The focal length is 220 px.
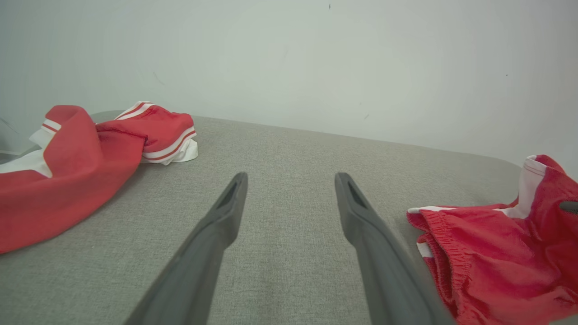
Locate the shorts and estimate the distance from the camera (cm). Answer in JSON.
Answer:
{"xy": [492, 252], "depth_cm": 19.7}

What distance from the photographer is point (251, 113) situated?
595mm

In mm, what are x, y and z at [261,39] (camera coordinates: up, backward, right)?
(267, -506, -58)

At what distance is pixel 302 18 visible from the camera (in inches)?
19.32

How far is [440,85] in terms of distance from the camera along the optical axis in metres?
0.597

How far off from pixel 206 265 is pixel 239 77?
0.539 metres

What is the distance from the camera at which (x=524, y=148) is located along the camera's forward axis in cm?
74.2

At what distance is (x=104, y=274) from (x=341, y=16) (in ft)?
1.924

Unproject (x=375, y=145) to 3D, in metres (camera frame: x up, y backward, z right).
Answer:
(0.020, -0.448, 0.179)

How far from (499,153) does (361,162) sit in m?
0.734

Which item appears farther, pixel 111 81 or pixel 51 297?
pixel 111 81

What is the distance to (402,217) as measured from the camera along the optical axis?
0.871 feet

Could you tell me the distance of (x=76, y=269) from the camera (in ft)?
0.535

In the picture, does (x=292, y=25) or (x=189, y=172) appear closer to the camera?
(x=189, y=172)

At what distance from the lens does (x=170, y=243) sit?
0.627 ft

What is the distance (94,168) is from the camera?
0.187m

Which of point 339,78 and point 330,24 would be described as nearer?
point 330,24

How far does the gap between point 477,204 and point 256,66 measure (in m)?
0.511
